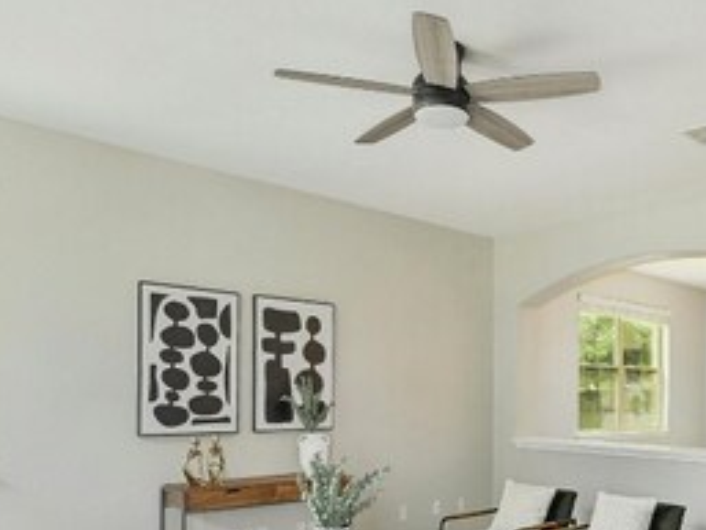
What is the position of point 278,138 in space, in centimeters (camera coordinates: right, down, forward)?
(-36, -70, 452)

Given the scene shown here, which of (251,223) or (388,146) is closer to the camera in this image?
(388,146)

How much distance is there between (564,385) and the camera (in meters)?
6.74

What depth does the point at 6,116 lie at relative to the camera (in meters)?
4.63

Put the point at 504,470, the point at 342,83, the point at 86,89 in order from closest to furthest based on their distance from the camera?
the point at 342,83
the point at 86,89
the point at 504,470

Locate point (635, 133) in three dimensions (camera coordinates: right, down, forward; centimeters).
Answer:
(163, -74, 389)

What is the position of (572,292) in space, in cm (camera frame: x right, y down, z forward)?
(230, 29, 697)

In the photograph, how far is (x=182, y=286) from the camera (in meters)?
5.03

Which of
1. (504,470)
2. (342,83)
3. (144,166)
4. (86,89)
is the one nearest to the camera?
(342,83)

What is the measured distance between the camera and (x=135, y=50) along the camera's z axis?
3.58 meters

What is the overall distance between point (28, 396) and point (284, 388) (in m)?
1.55

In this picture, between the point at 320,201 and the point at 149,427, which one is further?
the point at 320,201

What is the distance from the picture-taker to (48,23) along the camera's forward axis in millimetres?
3442

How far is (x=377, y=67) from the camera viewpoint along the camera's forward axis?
11.3 ft

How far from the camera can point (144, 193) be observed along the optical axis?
5.01 meters

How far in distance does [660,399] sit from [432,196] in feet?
17.1

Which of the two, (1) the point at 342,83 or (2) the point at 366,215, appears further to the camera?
(2) the point at 366,215

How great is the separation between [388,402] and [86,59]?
3.23 metres

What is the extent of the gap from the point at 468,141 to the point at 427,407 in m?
2.62

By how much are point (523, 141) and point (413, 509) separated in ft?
12.0

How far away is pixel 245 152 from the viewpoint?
485cm

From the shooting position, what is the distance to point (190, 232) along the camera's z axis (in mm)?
5132

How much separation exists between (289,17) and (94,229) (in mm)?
2273
